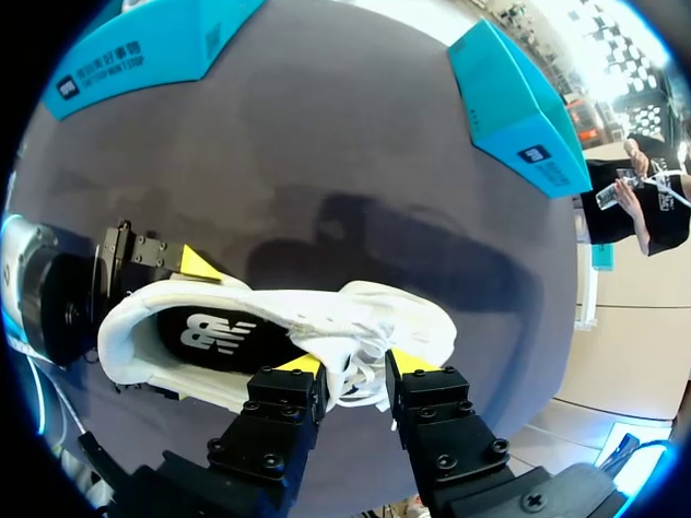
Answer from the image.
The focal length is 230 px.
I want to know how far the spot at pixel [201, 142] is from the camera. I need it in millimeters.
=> The depth is 181 mm.
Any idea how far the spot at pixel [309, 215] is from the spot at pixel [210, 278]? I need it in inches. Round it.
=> Looks like 4 in.
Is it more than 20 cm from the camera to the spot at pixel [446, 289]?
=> yes
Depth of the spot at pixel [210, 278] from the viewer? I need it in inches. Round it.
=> I'd say 6 in.
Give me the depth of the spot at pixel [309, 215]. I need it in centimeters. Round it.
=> Approximately 22 cm.
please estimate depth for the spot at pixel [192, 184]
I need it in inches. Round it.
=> Its depth is about 7 in.
